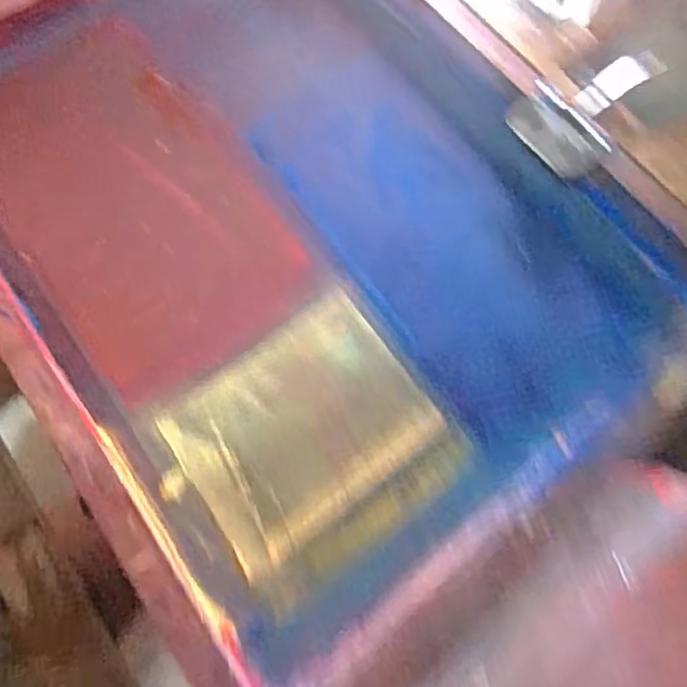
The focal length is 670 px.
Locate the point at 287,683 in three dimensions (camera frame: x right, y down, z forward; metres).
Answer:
(-0.036, 0.186, 0.419)

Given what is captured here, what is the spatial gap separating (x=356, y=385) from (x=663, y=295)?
0.23 meters

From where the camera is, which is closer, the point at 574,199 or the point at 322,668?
the point at 322,668

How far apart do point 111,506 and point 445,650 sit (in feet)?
0.67

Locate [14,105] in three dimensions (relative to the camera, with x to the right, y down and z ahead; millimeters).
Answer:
(-258, -185, 468)

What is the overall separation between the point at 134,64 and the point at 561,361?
399 millimetres

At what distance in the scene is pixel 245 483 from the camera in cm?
45.0

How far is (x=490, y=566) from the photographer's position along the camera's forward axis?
0.45 m

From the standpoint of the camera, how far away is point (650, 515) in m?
0.44

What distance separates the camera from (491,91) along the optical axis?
1.777 feet

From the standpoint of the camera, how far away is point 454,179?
0.57 meters

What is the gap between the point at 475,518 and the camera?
0.46m

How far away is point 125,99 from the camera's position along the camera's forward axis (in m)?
0.49

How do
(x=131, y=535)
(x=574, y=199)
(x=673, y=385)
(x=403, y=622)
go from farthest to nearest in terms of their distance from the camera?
(x=574, y=199)
(x=673, y=385)
(x=403, y=622)
(x=131, y=535)

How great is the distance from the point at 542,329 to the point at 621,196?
0.12 meters

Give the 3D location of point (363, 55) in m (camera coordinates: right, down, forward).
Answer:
(0.018, -0.255, 0.560)

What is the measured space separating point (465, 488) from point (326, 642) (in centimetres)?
12.8

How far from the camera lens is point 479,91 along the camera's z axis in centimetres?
54.8

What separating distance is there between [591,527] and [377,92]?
0.36 meters

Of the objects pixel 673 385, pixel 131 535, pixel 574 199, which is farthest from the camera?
pixel 574 199

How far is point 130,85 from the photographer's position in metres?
0.50

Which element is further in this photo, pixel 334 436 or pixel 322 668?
pixel 334 436

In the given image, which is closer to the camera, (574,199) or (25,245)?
(25,245)
